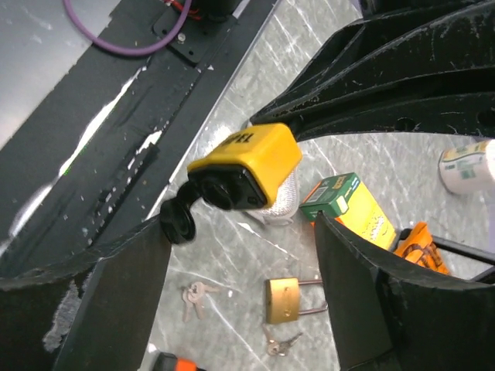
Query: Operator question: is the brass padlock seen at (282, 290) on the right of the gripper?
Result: Yep
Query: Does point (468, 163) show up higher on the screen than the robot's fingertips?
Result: Yep
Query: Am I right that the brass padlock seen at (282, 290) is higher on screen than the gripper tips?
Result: Nope
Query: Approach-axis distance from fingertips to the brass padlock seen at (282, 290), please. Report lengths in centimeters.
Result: Around 7.0 centimeters
